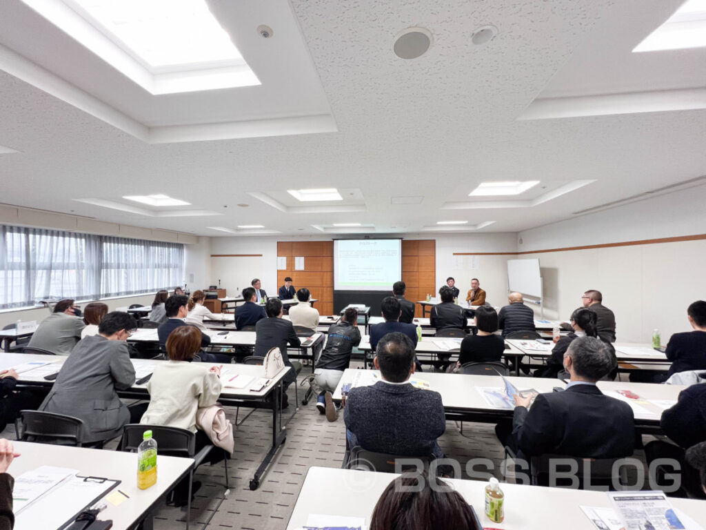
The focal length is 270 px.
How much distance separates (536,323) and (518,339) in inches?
59.5

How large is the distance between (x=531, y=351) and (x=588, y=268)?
344 centimetres

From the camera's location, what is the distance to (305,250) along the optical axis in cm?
917

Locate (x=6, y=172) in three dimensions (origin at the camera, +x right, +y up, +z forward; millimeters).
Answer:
(-4052, 1085, 3201)

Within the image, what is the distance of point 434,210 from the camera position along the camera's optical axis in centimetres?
539

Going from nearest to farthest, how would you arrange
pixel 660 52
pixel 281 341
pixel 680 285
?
pixel 660 52 → pixel 281 341 → pixel 680 285

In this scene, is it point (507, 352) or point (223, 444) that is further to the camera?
point (507, 352)

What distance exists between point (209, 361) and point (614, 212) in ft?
22.6

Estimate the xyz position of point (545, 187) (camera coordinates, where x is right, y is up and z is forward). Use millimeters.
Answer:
(2987, 1202, 4242)

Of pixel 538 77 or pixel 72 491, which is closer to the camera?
pixel 72 491

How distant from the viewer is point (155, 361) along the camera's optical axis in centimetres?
286

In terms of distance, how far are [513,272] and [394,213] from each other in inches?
179

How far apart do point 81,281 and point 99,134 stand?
5.98 meters

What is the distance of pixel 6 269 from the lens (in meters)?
5.02

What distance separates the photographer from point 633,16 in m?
1.35

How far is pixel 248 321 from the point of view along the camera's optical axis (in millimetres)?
4281

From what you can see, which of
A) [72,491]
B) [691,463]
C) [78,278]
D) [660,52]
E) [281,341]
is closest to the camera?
[691,463]

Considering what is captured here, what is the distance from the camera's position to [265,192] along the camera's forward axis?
14.8 ft

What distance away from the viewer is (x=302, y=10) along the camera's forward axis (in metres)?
1.19

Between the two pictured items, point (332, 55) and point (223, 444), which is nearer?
point (332, 55)

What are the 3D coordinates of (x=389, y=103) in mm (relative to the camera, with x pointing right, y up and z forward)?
(246, 1097, 1857)

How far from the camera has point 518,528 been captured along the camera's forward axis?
0.98m

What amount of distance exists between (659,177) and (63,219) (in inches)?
395
